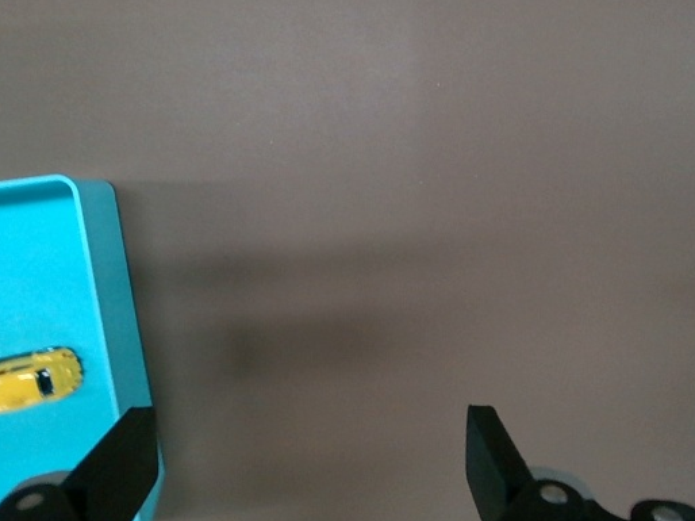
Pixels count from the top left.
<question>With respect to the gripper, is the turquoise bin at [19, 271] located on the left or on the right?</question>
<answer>left</answer>
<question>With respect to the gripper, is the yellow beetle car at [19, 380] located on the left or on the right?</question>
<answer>left</answer>
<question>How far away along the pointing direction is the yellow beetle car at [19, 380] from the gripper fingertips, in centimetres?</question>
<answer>28.1 centimetres</answer>
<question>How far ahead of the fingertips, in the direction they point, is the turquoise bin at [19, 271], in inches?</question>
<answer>12.7 inches</answer>
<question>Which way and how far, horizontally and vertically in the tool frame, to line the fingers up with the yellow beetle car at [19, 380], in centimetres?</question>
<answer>left: 27.6 centimetres, down: 10.6 centimetres</answer>
